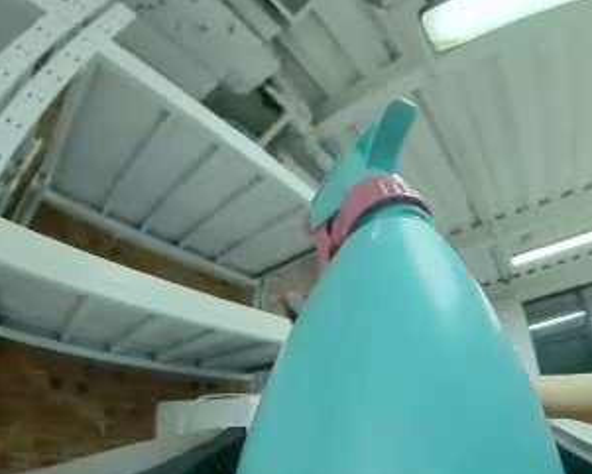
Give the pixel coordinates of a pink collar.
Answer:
(368, 207)

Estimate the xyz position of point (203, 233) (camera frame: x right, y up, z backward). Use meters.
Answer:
(-0.343, 0.018, -1.145)

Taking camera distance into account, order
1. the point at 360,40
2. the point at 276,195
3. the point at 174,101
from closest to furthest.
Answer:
the point at 174,101, the point at 276,195, the point at 360,40

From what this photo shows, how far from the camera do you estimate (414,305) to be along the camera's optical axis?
0.248 ft

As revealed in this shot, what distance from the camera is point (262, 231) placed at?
1.122 meters

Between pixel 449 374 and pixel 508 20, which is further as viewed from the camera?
pixel 508 20

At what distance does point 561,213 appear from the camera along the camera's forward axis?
2.019 metres

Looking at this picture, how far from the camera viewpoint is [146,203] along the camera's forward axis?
3.283 ft

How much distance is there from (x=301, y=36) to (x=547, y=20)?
1247mm

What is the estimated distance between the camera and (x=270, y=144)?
1644mm

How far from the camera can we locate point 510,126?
1.612m

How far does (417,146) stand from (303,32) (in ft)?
3.358

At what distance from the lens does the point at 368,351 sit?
7.0cm

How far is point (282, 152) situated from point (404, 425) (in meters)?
1.692

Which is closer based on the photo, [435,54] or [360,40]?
[435,54]

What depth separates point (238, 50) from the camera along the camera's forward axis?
4.051 feet

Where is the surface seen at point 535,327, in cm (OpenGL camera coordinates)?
(282.2, -104.3, -269.3)

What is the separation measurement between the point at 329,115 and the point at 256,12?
0.626 meters
